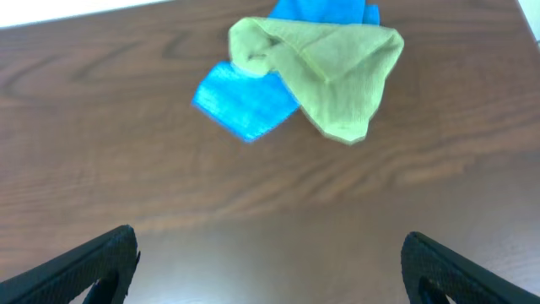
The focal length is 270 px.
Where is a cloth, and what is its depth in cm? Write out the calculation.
Pixel: (332, 60)
Opposite edges: (231, 28), (382, 92)
Span in the image = √((382 − 231)² + (92 − 28)²) = 164 px
Actual span ≈ 22.7 cm
Distance from the camera = focal length × actual span ÷ span in the image = 270 × 22.7 ÷ 164 = 37.4 cm
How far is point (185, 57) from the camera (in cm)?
40.4
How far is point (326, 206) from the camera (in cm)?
35.8
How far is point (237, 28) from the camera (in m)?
0.392
